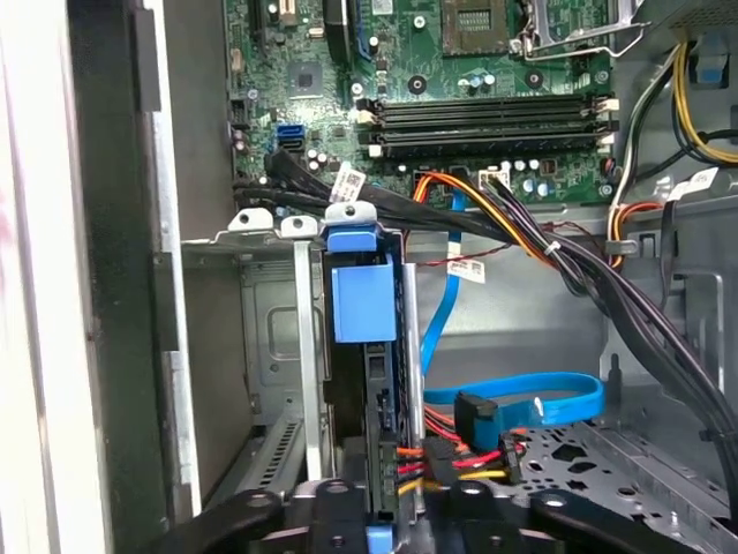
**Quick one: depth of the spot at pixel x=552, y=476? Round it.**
About 10 in from the camera.

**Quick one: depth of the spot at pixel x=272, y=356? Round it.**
About 12 in from the camera.

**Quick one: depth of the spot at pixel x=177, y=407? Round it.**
About 6 in from the camera.

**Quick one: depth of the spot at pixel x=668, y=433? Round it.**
About 10 in from the camera.

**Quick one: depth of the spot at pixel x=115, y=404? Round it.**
About 6 in from the camera.

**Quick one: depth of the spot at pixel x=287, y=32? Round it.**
About 11 in from the camera.

